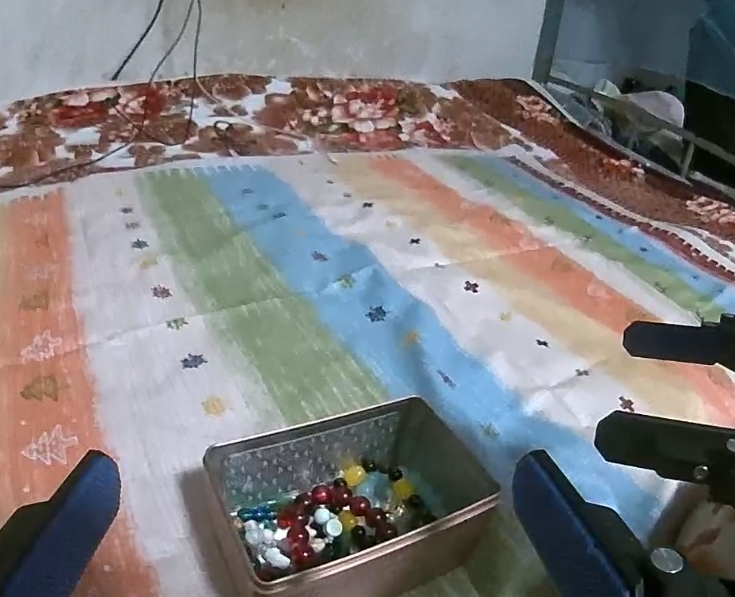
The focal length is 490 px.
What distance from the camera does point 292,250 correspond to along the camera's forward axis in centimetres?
57.6

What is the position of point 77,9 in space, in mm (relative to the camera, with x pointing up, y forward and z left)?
(686, 828, 643)

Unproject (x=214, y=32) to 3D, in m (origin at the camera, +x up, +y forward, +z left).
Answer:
(0.661, 1.028, 0.358)

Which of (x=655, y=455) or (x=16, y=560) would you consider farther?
(x=655, y=455)

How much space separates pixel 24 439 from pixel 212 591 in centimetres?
18.4

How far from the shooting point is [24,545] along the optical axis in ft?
0.20

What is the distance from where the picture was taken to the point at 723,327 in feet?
0.65

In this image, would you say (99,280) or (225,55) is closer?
(99,280)

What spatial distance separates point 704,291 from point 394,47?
3.401 ft

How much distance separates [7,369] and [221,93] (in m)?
0.89

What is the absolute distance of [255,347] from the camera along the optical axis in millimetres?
423

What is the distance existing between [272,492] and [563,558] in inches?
9.20

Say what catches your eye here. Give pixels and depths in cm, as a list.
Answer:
- open metal tin (455, 539): 23.7 cm
- striped cloth (276, 290): 50.6 cm

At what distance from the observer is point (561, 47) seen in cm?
147.5

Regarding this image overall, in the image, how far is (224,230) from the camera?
1.981 ft

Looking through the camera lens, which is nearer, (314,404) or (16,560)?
(16,560)

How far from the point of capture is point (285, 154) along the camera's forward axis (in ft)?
2.95

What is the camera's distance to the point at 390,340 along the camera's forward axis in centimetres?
46.4
